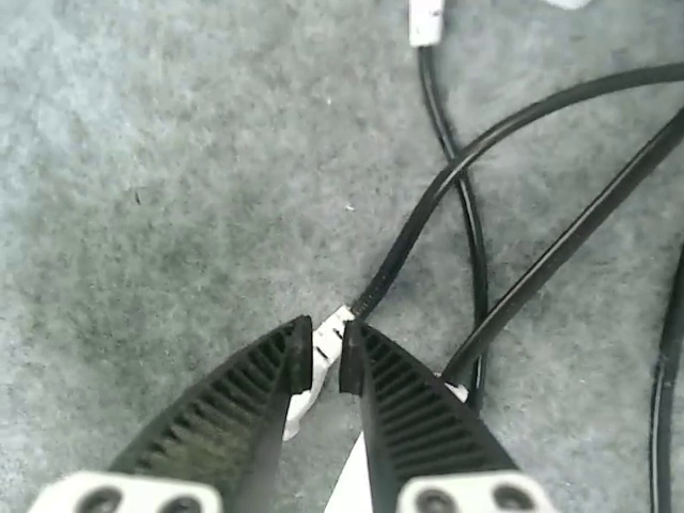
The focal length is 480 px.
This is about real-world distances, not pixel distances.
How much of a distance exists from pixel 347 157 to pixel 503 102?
0.149ft

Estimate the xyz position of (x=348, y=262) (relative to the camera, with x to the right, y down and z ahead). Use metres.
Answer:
(0.004, 0.003, 0.149)

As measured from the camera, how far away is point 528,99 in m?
0.130

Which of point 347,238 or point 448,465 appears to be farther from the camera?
point 347,238

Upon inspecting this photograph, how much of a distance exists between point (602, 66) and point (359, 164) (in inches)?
2.66

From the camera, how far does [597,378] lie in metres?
0.139

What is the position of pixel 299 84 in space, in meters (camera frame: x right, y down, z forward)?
(-0.011, -0.049, 0.143)

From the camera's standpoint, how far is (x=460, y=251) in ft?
0.462

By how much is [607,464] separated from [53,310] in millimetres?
189

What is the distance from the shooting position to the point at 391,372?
0.350 feet

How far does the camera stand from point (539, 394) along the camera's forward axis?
0.472ft

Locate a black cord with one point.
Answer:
[406,242]

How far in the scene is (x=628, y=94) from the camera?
0.125m

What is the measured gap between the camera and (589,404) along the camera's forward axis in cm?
14.1

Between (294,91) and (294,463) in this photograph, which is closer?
(294,91)

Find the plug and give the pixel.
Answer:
(327, 345)

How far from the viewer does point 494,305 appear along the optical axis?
0.466ft

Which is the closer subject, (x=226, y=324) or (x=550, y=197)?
(x=550, y=197)

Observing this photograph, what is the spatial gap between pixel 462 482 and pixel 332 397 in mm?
86

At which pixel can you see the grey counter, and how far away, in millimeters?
(138, 138), 158 millimeters
